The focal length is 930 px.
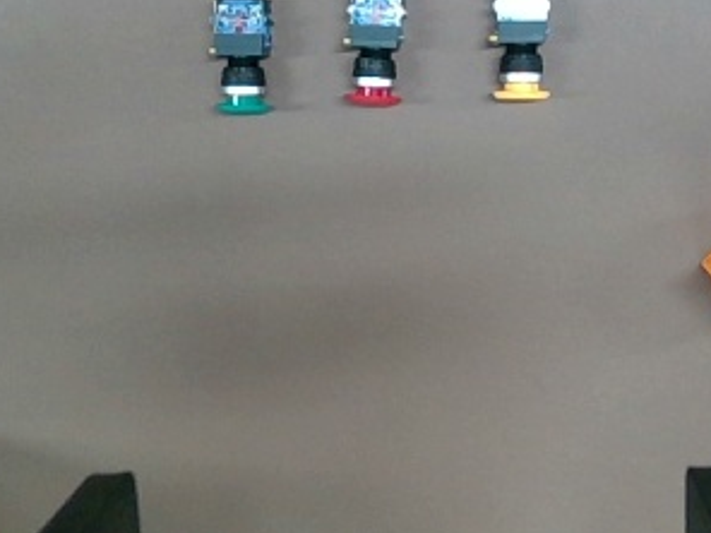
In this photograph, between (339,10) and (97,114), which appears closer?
(339,10)

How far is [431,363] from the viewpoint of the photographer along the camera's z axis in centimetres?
69.4

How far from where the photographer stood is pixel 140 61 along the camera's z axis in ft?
2.18

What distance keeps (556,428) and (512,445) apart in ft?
0.11

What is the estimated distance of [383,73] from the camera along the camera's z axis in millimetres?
618

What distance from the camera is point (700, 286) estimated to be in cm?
65.0

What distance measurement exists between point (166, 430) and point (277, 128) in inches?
9.65

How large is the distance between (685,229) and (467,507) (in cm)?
26.6

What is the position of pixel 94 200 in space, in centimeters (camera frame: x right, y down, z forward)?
(-18.6, -4.9, 69.6)

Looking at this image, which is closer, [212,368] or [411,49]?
[411,49]

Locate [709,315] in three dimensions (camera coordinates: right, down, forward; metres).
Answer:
(0.255, 0.037, 0.655)

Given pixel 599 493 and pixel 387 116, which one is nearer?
pixel 387 116

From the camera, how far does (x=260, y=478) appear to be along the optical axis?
73.7 centimetres

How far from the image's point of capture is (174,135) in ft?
2.21

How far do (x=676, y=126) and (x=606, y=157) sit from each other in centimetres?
5.3

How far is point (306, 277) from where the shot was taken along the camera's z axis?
690 mm

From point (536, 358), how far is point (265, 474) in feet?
0.73

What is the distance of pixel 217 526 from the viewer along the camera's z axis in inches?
29.64

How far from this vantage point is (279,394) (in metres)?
0.72

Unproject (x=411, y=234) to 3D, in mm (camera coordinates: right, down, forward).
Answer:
(41, -24, 670)

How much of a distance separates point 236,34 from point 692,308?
0.37 metres
